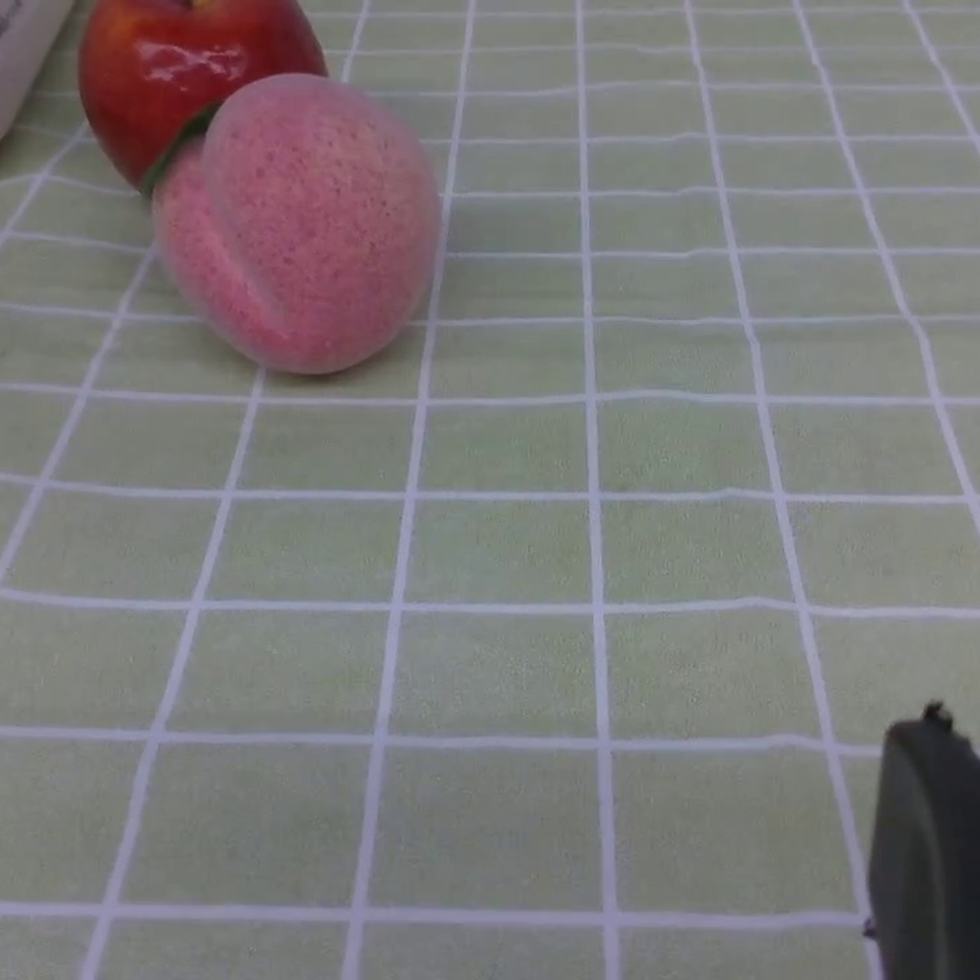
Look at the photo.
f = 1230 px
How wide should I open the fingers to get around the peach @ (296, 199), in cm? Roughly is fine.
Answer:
7 cm
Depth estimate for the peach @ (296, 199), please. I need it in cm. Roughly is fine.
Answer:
32 cm
